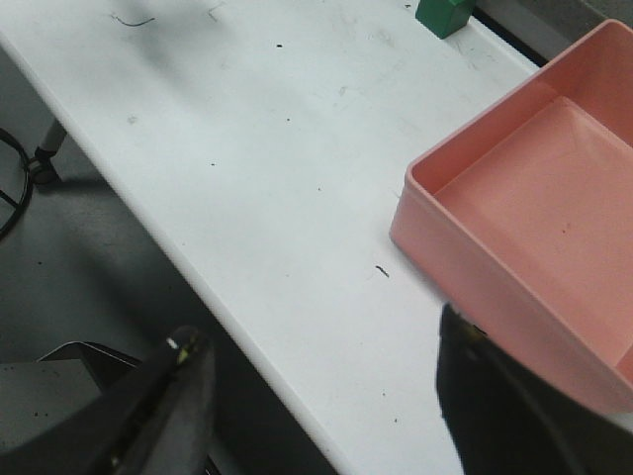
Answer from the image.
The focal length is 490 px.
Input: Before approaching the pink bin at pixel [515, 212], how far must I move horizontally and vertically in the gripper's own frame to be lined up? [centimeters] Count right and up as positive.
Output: (+19, -9)
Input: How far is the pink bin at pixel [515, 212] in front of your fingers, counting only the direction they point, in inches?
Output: 14
